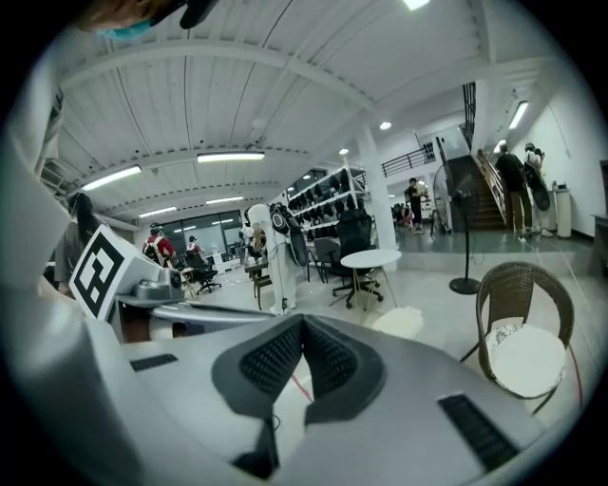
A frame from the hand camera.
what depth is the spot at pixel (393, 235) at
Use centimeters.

224.2 cm

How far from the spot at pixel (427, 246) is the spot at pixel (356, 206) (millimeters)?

1553 mm

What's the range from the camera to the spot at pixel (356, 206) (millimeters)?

2048 mm

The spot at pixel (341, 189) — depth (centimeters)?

226.0 cm

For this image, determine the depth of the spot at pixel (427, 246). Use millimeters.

2127 mm

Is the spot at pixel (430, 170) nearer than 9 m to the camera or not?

yes

